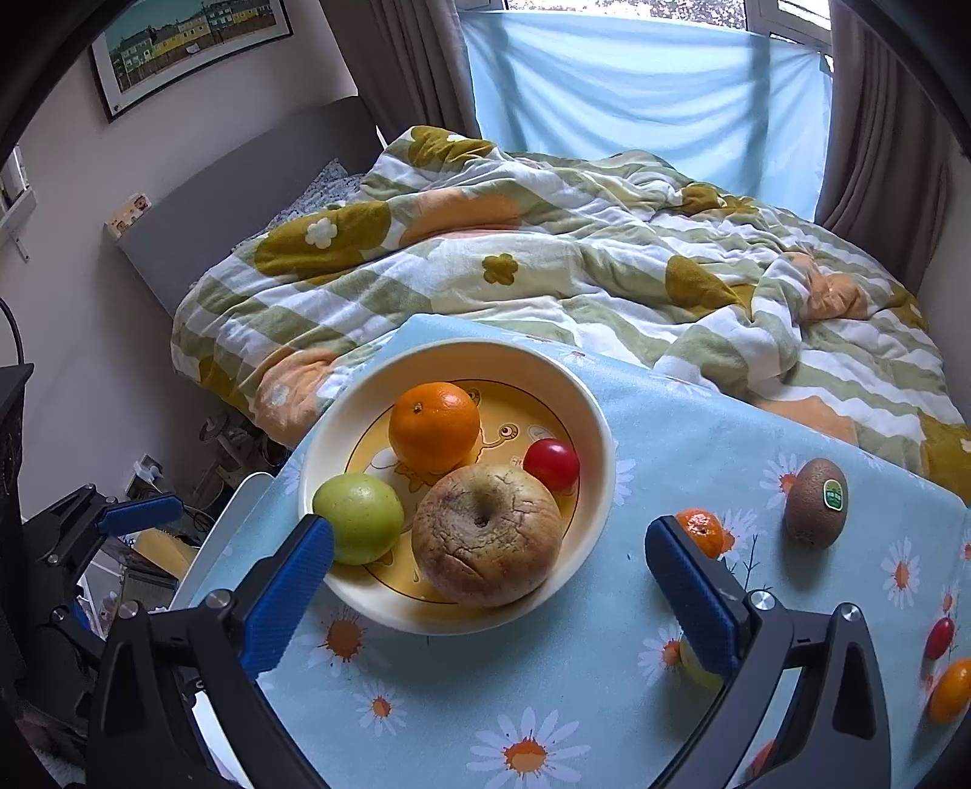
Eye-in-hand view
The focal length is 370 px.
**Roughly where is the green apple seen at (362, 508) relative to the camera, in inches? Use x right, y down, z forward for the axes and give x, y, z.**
[-2.6, 2.0, 7.4]

